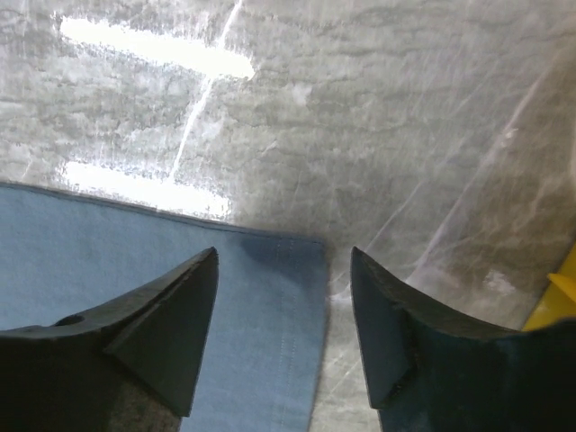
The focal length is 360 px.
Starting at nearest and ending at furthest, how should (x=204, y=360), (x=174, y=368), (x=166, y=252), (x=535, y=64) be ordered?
1. (x=174, y=368)
2. (x=535, y=64)
3. (x=166, y=252)
4. (x=204, y=360)

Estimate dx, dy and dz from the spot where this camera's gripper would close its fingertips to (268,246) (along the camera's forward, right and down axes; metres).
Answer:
(0.015, -0.007, -0.004)

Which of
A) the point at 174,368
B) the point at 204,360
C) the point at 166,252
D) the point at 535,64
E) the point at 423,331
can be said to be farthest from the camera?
the point at 204,360

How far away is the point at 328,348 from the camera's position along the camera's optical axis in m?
0.183

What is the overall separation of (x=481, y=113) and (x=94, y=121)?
0.521 feet

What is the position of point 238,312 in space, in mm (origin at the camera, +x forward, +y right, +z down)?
(181, -29, 50)

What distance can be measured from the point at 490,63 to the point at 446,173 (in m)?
0.042

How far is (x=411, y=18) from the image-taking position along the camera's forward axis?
4.91 inches

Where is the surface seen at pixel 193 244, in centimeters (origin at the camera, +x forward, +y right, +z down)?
(16.9, -4.9, 1.4)

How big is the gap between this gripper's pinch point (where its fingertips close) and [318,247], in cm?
2.1

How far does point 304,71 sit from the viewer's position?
0.135 m

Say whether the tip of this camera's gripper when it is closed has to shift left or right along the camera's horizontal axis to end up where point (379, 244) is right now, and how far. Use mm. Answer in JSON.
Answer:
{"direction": "right", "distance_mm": 43}

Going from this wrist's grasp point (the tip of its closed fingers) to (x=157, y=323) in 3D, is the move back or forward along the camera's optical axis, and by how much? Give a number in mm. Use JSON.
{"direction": "back", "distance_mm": 63}

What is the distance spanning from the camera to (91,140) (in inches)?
6.11

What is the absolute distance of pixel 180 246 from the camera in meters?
0.170

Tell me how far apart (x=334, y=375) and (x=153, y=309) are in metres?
0.134

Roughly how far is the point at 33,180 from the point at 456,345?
0.624ft

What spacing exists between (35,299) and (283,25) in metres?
0.192

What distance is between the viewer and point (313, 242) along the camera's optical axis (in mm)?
161

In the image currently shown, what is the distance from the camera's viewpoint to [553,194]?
141mm

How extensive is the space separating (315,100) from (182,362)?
0.104 meters

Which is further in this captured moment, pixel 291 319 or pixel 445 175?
pixel 291 319

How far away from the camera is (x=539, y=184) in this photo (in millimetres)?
141

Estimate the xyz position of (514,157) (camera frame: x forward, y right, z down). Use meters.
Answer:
(0.138, 0.086, -0.023)

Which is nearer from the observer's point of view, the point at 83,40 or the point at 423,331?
the point at 423,331

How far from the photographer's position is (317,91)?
13.7cm
